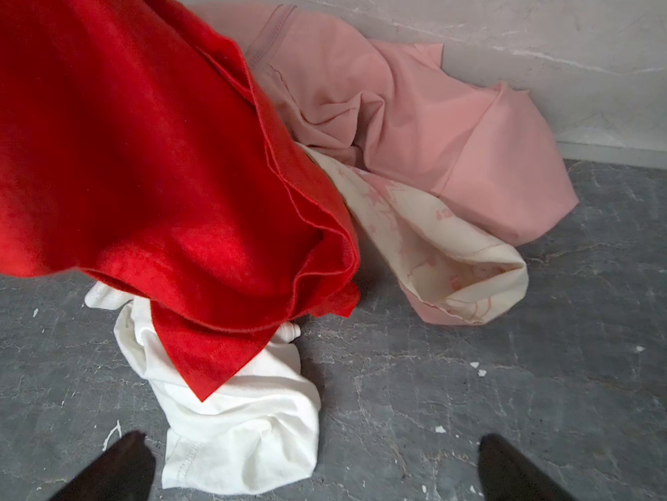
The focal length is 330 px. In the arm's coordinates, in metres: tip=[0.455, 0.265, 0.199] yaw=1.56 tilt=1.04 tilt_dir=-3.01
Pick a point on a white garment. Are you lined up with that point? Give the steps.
White garment: at (243, 437)
Where the gripper would land if lowered straight down: (371, 465)
Gap right in the image ~ -0.099 m
Gap up in the image ~ 0.020 m
Image right, in the arm's axes = (cos(yaw), sin(yaw)) = (cos(1.56), sin(1.56)) = (0.011, 1.000)
Image up, in the arm's axes = (-sin(yaw), cos(yaw)) = (-1.000, 0.011)
Move = gap right * image right + gap up * image up = -0.099 * (0.011, 1.000) + 0.020 * (-1.000, 0.011) = (-0.021, -0.099) m
Target = tip + move = (0.455, 0.265) + (-0.021, -0.099) = (0.434, 0.166) m
Distance to move = sqrt((-0.021)**2 + (-0.099)**2) = 0.101 m
Lined up (within 0.02 m)? 0.101 >= 0.02, so no
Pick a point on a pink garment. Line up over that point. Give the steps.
Pink garment: at (366, 99)
Where the gripper would land if lowered straight down: (371, 465)
Gap right in the image ~ 0.029 m
Gap up in the image ~ 0.241 m
Image right, in the arm's axes = (cos(yaw), sin(yaw)) = (cos(1.56), sin(1.56)) = (0.011, 1.000)
Image up, in the arm's axes = (-sin(yaw), cos(yaw)) = (-1.000, 0.011)
Move = gap right * image right + gap up * image up = 0.029 * (0.011, 1.000) + 0.241 * (-1.000, 0.011) = (-0.241, 0.032) m
Target = tip + move = (0.455, 0.265) + (-0.241, 0.032) = (0.214, 0.297) m
Distance to move = sqrt((-0.241)**2 + 0.032**2) = 0.243 m
Lined up before moving (within 0.02 m)? 0.243 >= 0.02, so no
